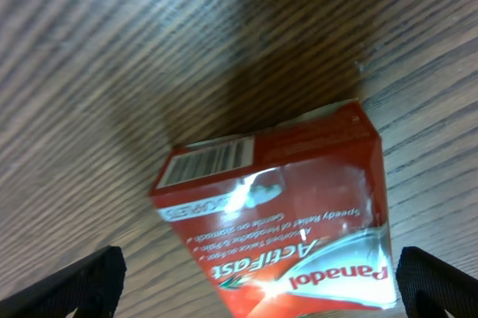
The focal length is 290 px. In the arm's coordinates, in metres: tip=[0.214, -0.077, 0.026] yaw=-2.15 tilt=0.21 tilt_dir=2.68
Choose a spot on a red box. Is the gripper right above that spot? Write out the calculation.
Red box: at (270, 201)
Going straight down, the gripper lands at: (255, 248)
Gap right in the picture ≈ 0.005 m
Gap up in the picture ≈ 0.021 m
Picture right, in the arm's axes = (cos(yaw), sin(yaw)) = (cos(-2.15), sin(-2.15)) = (-0.547, -0.837)
Picture up, in the arm's axes = (-sin(yaw), cos(yaw)) = (0.837, -0.547)
Move = gap right * picture right + gap up * picture up = 0.005 * (-0.547, -0.837) + 0.021 * (0.837, -0.547) = (0.015, -0.016) m
New position = tip + move = (0.214, -0.077) + (0.015, -0.016) = (0.229, -0.093) m
Length of the move = sqrt(0.015^2 + (-0.016)^2) = 0.022 m
Lined up (within 0.02 m)? 0.022 >= 0.02, so no
